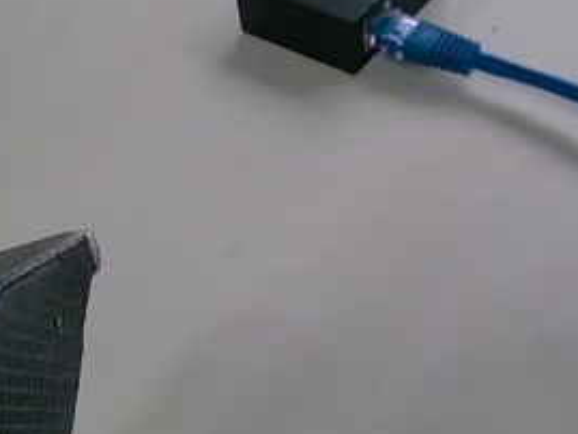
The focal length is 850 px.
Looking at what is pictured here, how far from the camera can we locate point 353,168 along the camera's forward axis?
0.752 ft

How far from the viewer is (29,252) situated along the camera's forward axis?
91 mm

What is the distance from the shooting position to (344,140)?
237 mm

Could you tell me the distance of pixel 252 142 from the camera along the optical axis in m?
0.243

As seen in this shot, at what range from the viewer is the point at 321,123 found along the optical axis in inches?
9.59

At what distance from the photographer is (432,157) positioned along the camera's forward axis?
22.7 centimetres

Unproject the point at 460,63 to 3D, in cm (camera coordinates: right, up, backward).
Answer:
(4.9, 4.4, -24.1)

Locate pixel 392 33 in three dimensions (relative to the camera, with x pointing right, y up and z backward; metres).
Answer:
(0.030, 0.054, -0.248)

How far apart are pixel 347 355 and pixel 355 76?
0.103 m

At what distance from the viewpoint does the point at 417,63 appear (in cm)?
25.0

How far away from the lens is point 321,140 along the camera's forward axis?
0.783 ft

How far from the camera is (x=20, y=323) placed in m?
0.078

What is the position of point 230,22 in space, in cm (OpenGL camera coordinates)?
(-1.9, 6.5, -28.3)
